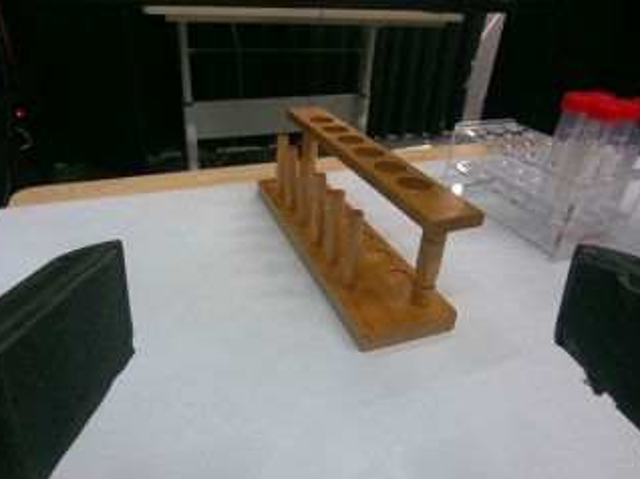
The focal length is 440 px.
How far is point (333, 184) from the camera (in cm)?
48.7
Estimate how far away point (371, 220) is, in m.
0.416
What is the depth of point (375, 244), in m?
0.347
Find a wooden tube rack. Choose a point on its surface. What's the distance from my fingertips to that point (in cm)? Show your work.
Where the fingertips would meet: at (339, 271), depth ≈ 11.4 cm
Wooden tube rack: at (391, 308), depth ≈ 27.9 cm
Ahead = object depth - fingertip depth = 27.9 - 11.4 = 16.5 cm
Right of the fingertips ≈ 4.7 cm
Down from the fingertips ≈ 3.5 cm
Distance = sqrt(ahead^2 + right^2 + down^2) = sqrt(16.5^2 + 4.7^2 + 3.5^2) = 17.5 cm
